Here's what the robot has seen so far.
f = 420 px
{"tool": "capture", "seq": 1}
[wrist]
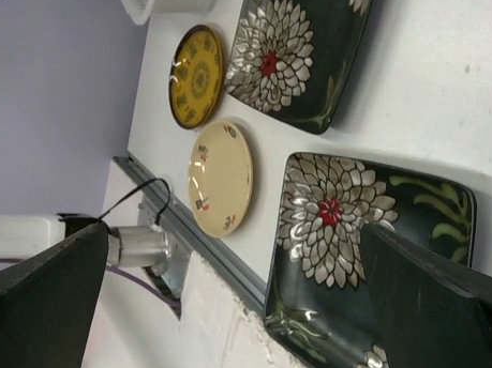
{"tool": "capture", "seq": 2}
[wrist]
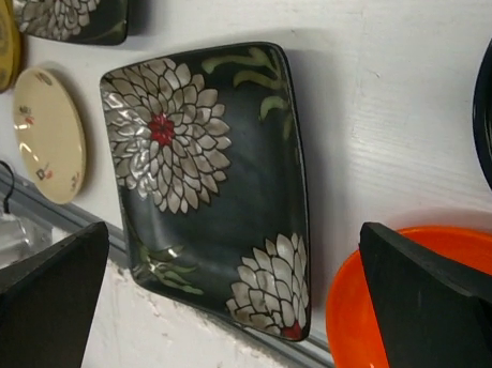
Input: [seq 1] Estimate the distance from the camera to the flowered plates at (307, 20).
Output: 0.421 m
